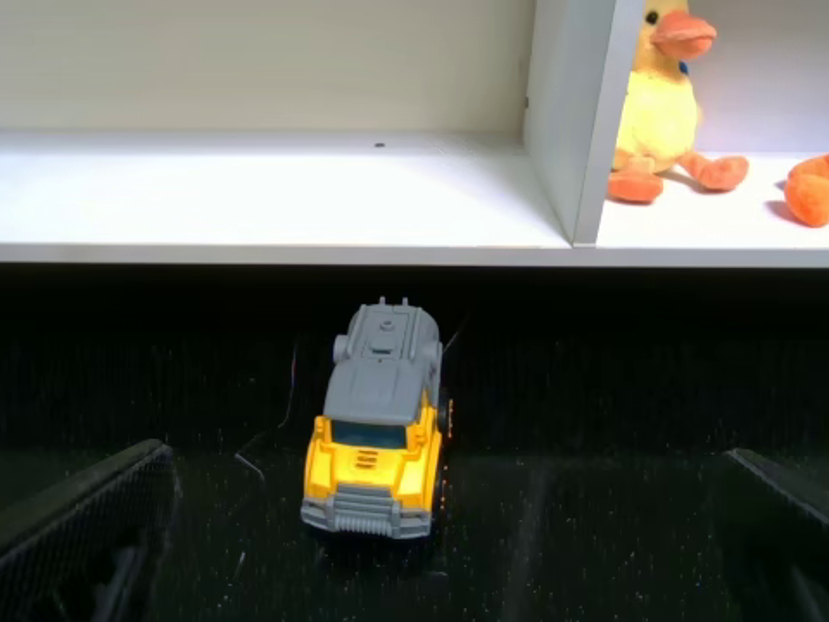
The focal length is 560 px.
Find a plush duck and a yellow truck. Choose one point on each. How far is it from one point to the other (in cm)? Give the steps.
Plush duck: pixel (660, 114), depth ≈ 33.2 cm
Yellow truck: pixel (373, 482), depth ≈ 23.3 cm
Offset across the image ≈ 25.0 cm
Depth offset = 33.2 - 23.3 = 9.9 cm
Total distance = sqrt(offset across the image^2 + depth offset^2) = sqrt(25.0^2 + 9.9^2) = 26.9 cm
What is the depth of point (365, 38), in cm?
41.9
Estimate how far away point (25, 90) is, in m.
0.444
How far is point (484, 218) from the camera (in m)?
0.322
